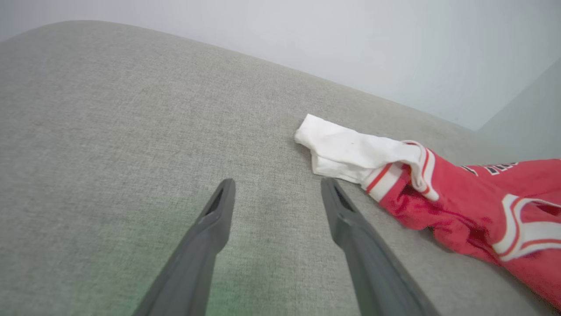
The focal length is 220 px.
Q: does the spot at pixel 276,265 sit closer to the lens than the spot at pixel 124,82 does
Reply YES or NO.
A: YES.
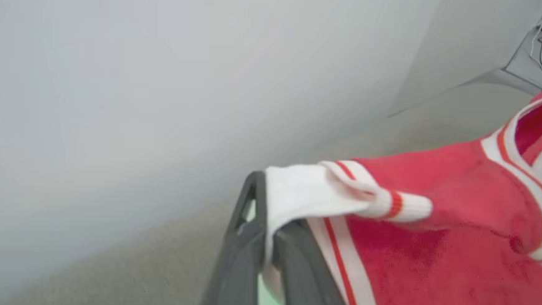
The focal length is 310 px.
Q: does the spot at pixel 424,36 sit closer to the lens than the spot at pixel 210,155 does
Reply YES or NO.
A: NO.
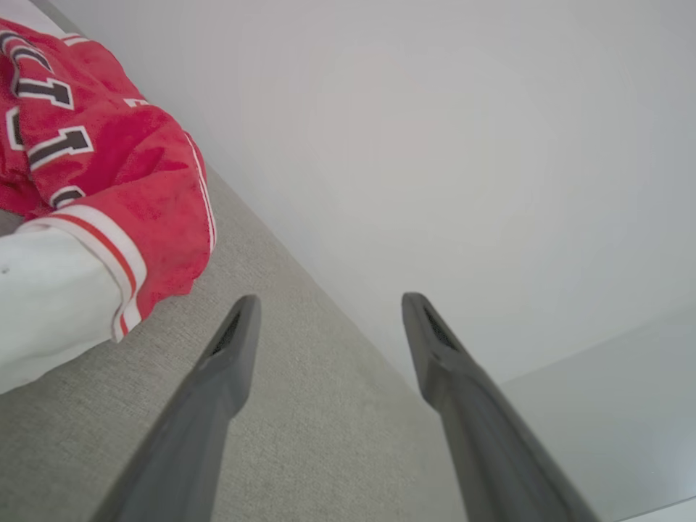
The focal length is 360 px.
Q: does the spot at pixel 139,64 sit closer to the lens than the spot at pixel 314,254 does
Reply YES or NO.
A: YES.
